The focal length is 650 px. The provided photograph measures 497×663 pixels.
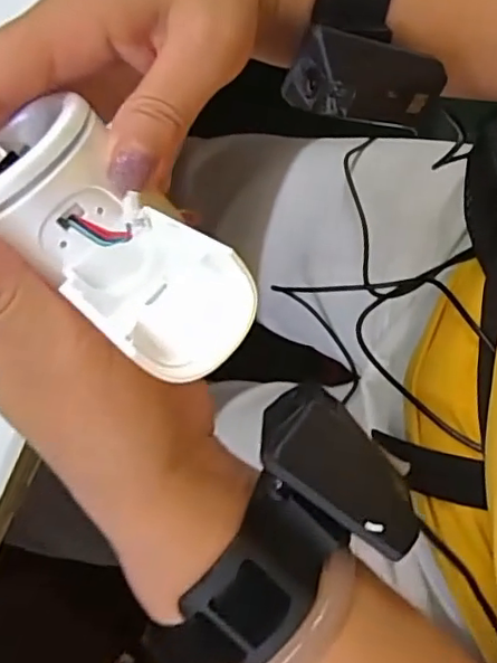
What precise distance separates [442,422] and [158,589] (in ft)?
0.613

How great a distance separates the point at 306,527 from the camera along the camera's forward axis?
246 mm

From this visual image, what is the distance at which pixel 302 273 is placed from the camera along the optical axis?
489 mm

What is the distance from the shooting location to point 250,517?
243 mm

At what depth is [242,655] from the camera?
0.236 meters

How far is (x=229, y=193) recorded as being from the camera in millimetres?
548

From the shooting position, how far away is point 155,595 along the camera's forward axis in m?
0.240

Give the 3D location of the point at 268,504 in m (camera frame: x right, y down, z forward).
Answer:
(0.010, 0.059, 0.246)

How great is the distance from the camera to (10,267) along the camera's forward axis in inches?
7.50

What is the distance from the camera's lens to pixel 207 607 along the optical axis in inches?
9.10

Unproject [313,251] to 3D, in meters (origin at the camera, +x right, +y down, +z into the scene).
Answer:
(0.052, -0.064, 0.485)

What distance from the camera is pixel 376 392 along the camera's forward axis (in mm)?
441

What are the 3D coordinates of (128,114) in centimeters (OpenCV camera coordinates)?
(-3.5, -6.8, 19.9)
